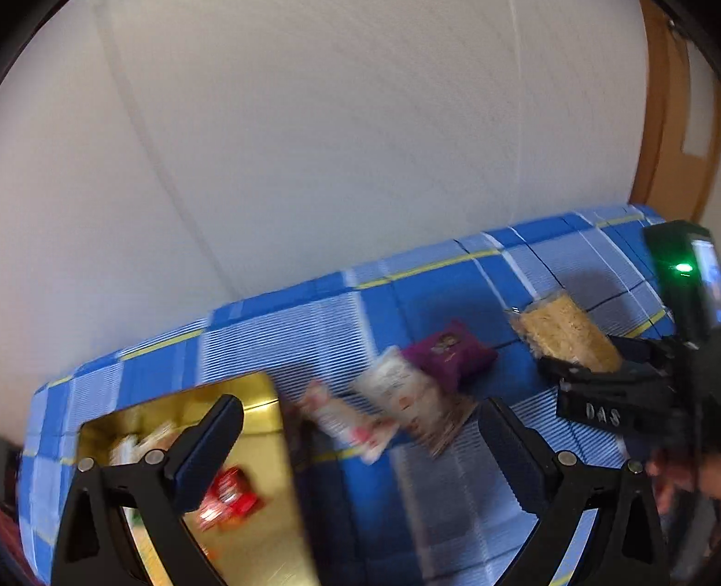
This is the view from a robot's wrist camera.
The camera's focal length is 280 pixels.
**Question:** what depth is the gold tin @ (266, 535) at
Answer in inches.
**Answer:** 5.8 inches

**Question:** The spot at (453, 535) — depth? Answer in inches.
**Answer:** 5.1 inches

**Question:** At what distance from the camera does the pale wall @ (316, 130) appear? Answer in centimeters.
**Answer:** 23.2 centimeters

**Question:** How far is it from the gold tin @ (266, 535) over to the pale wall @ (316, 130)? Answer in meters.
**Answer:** 0.348 meters

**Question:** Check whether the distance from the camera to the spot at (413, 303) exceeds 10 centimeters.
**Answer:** yes

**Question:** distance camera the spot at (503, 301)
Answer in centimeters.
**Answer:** 24.7 centimeters

